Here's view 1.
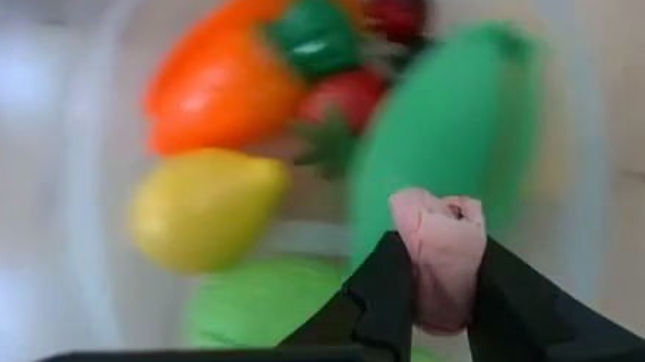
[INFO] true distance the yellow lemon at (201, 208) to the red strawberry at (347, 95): 72mm.
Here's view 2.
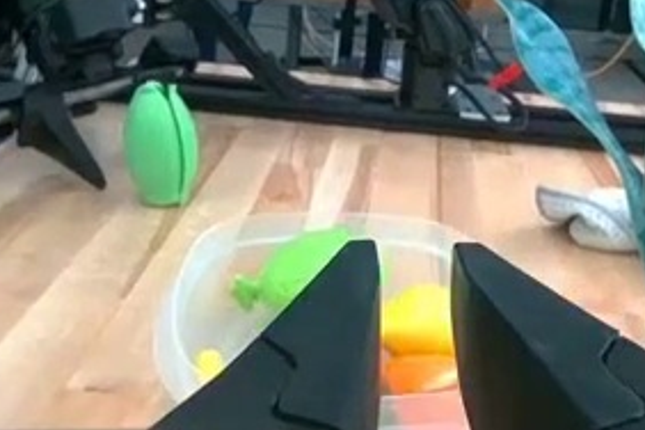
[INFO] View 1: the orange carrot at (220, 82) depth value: 182mm.
